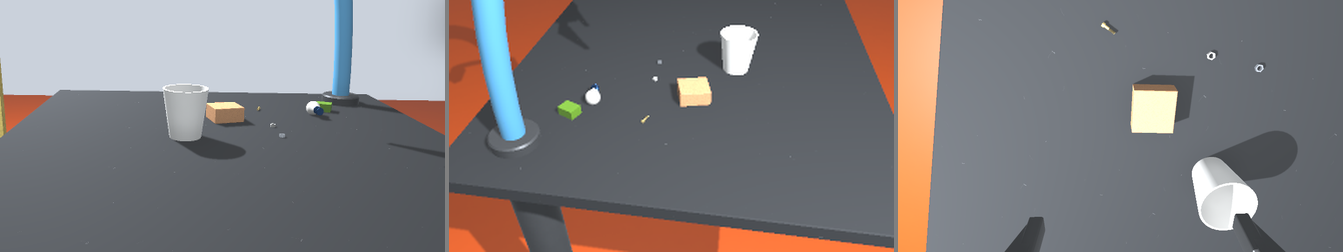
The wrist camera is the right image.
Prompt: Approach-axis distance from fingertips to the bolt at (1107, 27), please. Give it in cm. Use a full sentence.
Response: Depth-wise, along the approach, the bolt at (1107, 27) lies in front of the fingers by 29.7 cm.

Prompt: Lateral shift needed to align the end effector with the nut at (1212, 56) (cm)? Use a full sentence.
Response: To line the gripper up with the nut at (1212, 56), it needs to move 12.0 cm to the right.

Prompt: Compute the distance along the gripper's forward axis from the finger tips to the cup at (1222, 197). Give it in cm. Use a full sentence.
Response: The fingertips would come level with the cup at (1222, 197) after a forward move of 26.6 cm.

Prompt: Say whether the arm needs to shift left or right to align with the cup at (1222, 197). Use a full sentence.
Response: Relative to the end effector, the cup at (1222, 197) falls on the right.

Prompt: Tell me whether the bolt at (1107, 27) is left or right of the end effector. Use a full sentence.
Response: To grasp the bolt at (1107, 27), the jaws have to slide left.

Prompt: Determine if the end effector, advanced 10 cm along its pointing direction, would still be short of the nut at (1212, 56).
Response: yes

